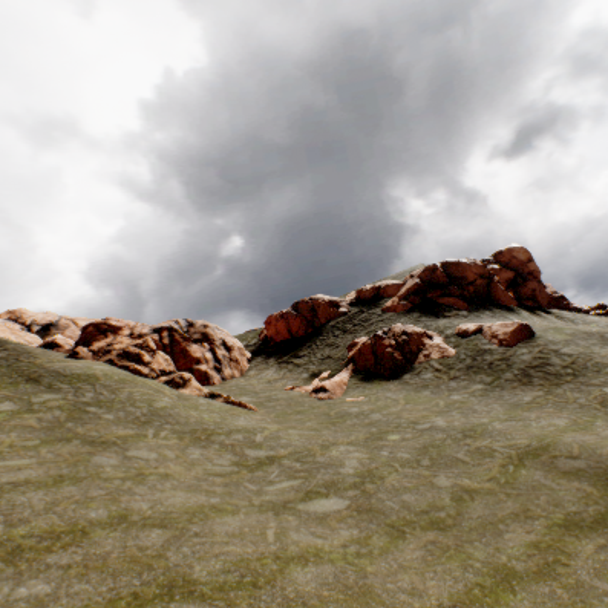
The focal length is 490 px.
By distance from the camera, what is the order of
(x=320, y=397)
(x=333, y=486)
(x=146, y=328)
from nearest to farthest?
(x=333, y=486)
(x=320, y=397)
(x=146, y=328)

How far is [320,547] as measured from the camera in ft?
39.4

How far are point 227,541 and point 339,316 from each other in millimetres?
33202

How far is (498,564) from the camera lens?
11.1 m

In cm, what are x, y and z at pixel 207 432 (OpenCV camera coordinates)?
(-377, 524, 2055)

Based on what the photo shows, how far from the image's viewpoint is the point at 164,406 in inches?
889

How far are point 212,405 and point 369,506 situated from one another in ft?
39.8

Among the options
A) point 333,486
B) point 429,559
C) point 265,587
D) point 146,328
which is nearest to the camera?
point 265,587

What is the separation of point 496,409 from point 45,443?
18.5 meters

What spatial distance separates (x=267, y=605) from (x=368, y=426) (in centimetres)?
1343

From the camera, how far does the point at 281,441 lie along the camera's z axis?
792 inches

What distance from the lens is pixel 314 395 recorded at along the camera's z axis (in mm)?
30030

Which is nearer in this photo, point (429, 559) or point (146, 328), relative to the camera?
point (429, 559)

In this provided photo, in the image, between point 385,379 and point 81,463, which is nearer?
point 81,463

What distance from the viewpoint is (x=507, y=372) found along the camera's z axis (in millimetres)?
26769

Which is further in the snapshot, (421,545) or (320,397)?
(320,397)

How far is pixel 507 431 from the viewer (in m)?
19.2

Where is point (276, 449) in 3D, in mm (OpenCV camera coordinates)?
(-948, 5661, 19334)

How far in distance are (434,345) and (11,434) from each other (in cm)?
2340

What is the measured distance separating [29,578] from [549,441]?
52.5ft

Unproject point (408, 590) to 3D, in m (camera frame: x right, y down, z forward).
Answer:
(2.24, 6.04, 10.23)

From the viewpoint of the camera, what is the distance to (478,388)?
26.3 metres

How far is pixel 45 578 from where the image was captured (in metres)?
10.3
